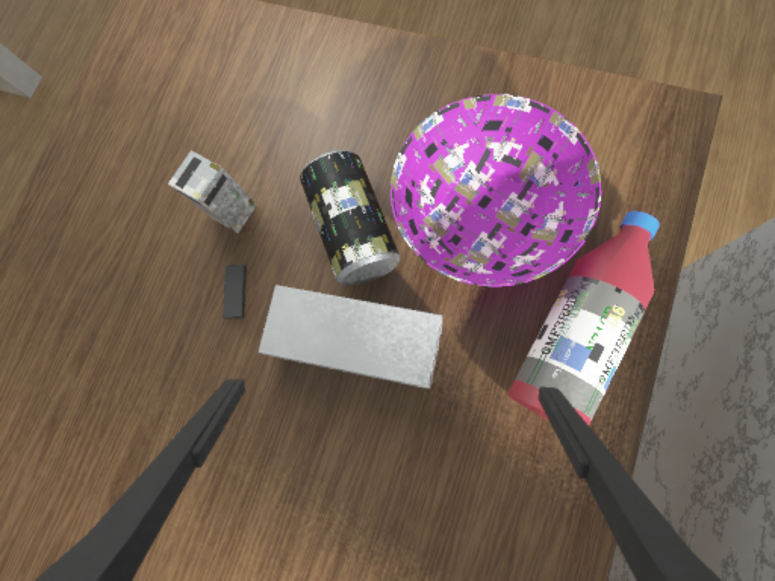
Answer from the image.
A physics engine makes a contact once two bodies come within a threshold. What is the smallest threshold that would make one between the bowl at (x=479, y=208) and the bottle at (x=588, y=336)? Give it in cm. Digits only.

1.5

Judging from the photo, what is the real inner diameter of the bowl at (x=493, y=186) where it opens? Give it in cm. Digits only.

18.2

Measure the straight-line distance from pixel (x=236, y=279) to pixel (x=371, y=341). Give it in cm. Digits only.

17.2

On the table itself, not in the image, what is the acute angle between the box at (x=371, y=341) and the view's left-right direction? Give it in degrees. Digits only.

12

